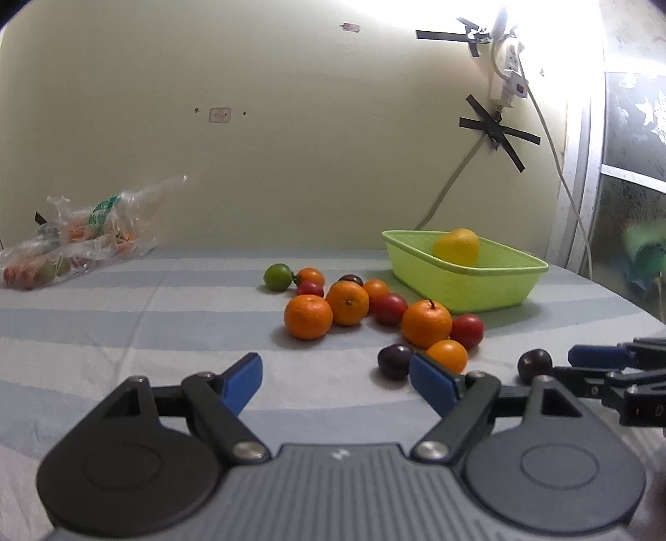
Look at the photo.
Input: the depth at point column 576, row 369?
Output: 0.143 meters
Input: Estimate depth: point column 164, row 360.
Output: 0.198 meters
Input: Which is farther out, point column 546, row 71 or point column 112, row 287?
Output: point column 546, row 71
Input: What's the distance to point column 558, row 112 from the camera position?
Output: 0.513 meters
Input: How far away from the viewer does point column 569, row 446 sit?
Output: 0.046 meters
